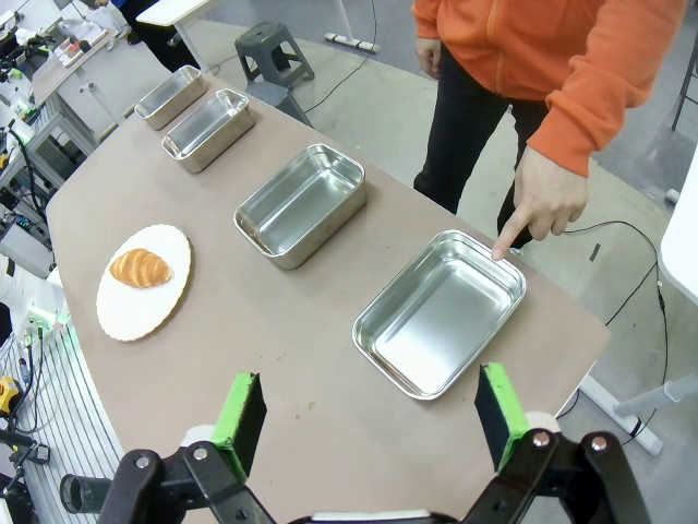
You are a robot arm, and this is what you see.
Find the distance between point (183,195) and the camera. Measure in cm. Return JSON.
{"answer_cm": 70}
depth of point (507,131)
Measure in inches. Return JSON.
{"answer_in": 68}
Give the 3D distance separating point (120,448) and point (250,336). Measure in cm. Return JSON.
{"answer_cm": 45}
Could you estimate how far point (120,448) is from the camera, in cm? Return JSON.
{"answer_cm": 65}
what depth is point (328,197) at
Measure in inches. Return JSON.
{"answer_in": 24}
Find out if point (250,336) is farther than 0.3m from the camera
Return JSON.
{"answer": true}
